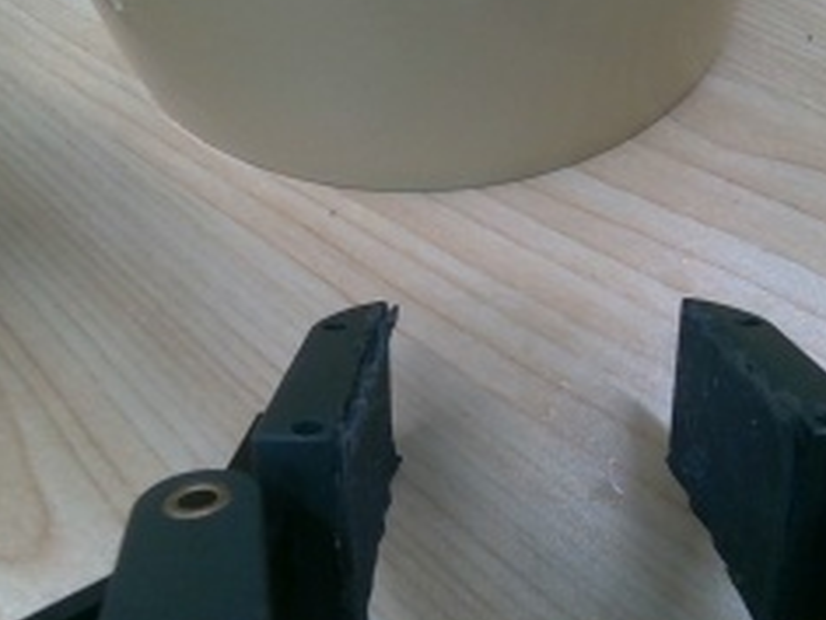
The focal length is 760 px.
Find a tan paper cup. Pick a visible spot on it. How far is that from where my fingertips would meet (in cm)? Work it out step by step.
Where the fingertips would meet: at (531, 352), depth ≈ 11.2 cm
Tan paper cup: at (397, 36), depth ≈ 10.7 cm
Ahead = object depth - fingertip depth = 10.7 - 11.2 = -0.5 cm
Right of the fingertips ≈ -1.9 cm
Down from the fingertips ≈ -4.5 cm
Distance = √(ahead² + right² + down²) = √((-0.5)² + (-1.9)² + (-4.5)²) = 4.9 cm
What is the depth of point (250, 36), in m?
0.11
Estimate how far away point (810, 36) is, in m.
0.16
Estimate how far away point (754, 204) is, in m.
0.14
